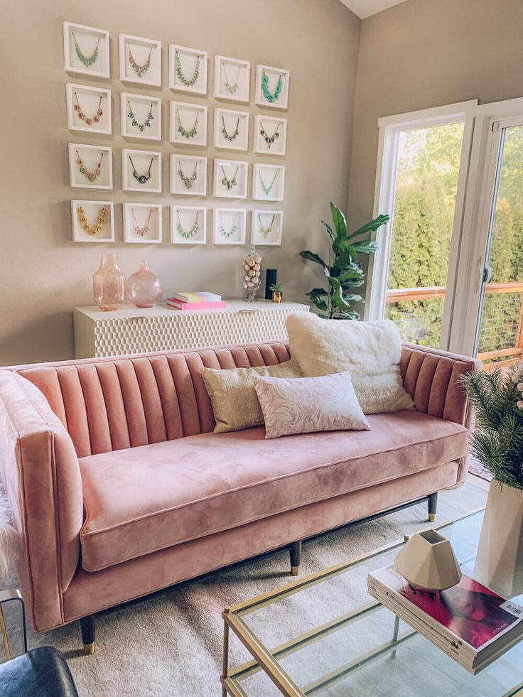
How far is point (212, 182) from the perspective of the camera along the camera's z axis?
374 centimetres

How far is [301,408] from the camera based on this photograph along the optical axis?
2.21m

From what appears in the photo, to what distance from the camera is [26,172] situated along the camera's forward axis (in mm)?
3098

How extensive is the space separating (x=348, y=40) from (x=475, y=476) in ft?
10.5

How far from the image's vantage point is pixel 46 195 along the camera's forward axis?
10.4ft

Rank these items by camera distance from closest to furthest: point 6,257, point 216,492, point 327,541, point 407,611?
point 407,611 < point 216,492 < point 327,541 < point 6,257

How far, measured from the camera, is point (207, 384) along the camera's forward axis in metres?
2.28

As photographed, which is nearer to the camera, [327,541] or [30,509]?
[30,509]

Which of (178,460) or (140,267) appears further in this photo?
(140,267)

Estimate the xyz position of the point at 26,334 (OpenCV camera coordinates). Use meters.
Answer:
(-1.39, -0.08, 3.27)

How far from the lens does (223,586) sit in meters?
1.96

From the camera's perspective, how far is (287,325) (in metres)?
2.57

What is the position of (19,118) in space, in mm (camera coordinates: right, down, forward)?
(-1326, -1262, 3033)

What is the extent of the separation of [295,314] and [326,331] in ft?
0.54

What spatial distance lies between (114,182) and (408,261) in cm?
209

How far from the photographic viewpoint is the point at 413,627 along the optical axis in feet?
4.25

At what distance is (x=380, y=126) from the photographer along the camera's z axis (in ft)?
13.2

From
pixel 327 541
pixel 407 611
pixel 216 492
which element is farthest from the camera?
pixel 327 541

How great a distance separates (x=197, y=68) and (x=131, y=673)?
3322 millimetres

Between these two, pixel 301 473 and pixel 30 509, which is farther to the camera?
pixel 301 473

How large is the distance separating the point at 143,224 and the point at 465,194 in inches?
80.0

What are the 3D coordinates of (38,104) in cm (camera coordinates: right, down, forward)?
(-124, -135, 307)

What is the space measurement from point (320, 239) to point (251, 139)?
925mm
